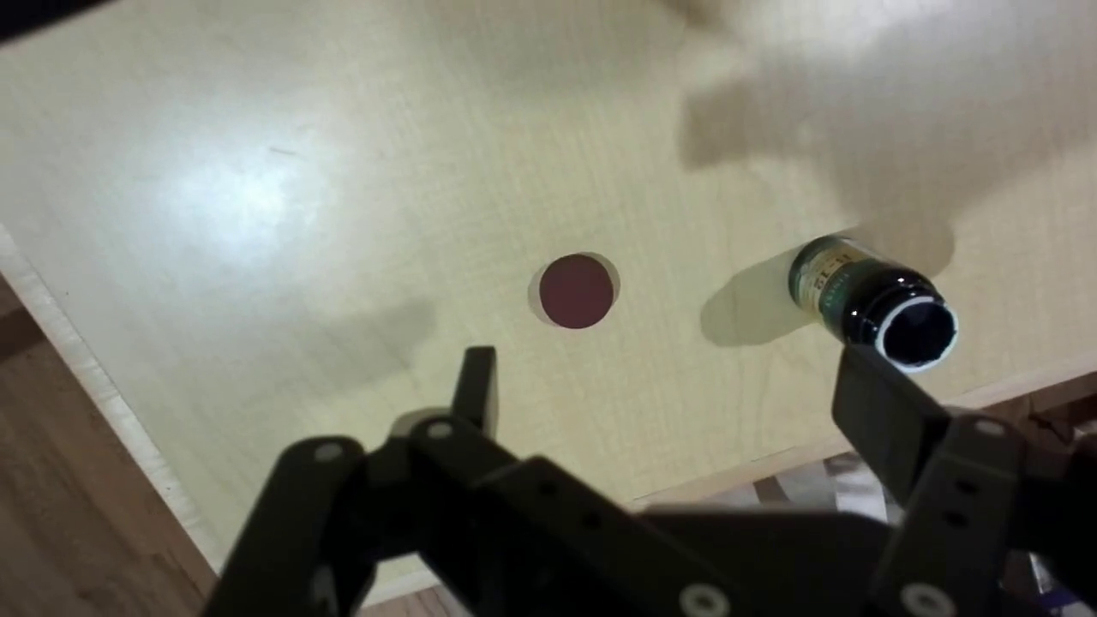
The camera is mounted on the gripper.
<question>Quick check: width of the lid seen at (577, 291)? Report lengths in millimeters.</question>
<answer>43</answer>
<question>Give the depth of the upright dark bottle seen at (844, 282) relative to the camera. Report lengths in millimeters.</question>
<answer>301</answer>
